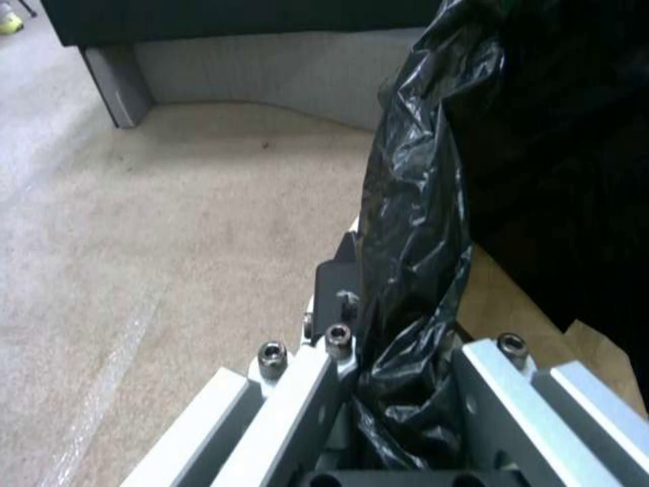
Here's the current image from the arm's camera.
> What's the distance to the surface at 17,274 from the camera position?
612 millimetres.
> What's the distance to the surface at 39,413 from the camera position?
448 millimetres.
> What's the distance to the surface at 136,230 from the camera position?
647 millimetres.
